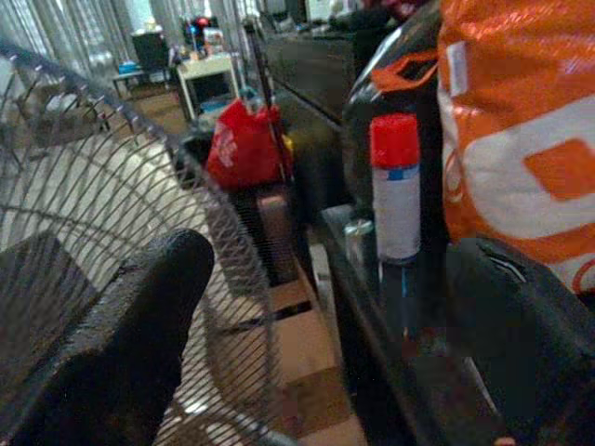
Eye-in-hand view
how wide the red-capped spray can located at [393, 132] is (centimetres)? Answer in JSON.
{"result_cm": 6.1}
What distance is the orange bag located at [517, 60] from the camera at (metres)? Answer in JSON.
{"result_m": 0.347}
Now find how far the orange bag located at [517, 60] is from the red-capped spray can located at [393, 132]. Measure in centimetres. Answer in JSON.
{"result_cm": 14.5}
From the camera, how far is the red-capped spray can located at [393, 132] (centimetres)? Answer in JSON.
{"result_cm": 45.4}
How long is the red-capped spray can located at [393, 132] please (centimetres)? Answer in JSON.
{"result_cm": 20.6}
